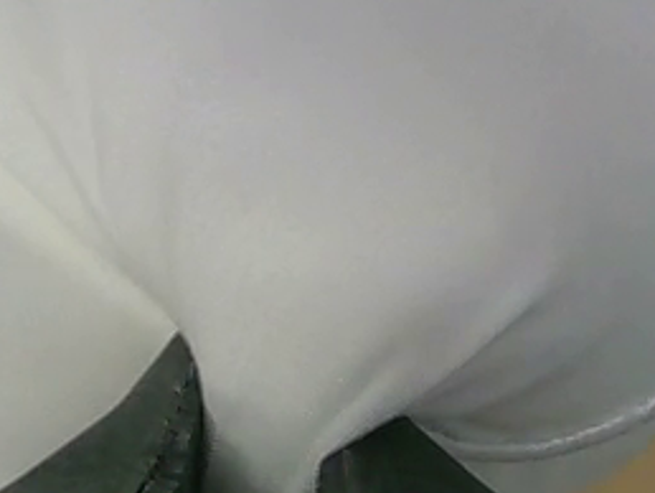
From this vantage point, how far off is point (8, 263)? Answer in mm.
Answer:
133
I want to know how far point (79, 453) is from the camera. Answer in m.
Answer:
0.094
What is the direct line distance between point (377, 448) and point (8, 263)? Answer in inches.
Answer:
2.5
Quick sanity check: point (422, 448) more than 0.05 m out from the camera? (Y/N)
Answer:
Y
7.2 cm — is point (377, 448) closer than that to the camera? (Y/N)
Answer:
N
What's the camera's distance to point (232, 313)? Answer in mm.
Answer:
112
